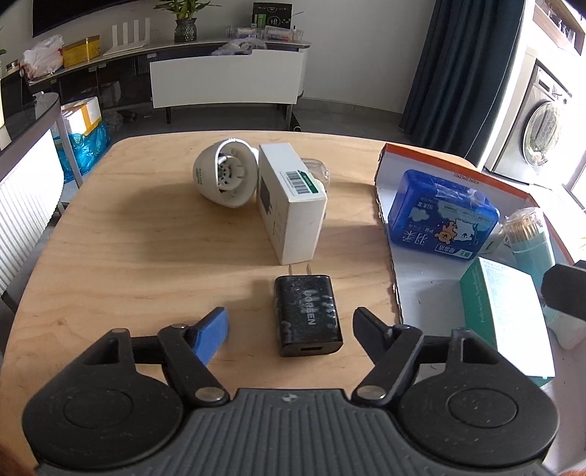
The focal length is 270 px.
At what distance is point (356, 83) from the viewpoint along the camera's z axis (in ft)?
4.41

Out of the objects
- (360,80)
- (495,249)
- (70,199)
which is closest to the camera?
(495,249)

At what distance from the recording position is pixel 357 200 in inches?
10.13

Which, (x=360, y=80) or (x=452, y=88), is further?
(x=360, y=80)

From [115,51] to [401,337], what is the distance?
5.055ft

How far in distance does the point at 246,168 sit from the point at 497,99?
124.8cm

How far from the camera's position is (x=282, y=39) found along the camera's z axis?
94.1 centimetres

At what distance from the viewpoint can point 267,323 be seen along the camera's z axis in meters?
0.16

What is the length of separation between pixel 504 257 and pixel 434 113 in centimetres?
121.1

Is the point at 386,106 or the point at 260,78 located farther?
the point at 386,106

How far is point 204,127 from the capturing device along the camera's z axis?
45.93 inches

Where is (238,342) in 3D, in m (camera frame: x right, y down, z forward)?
(-0.031, 0.054, 0.151)

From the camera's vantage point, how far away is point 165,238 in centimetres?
19.8

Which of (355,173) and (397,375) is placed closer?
(397,375)

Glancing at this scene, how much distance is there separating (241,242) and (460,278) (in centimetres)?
18.4

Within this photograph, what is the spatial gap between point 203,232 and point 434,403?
0.19m

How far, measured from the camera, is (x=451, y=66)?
2.960 ft

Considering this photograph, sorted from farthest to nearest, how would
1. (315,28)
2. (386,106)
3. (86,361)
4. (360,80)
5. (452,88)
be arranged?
(386,106), (360,80), (315,28), (452,88), (86,361)

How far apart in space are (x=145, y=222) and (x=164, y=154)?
12.1 centimetres

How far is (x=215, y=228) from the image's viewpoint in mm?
211

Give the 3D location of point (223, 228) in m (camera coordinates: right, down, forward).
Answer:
(-0.053, -0.017, 0.212)

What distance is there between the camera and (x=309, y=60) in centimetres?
122.5

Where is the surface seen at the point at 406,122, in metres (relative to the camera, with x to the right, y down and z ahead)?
(0.674, -0.745, 1.370)
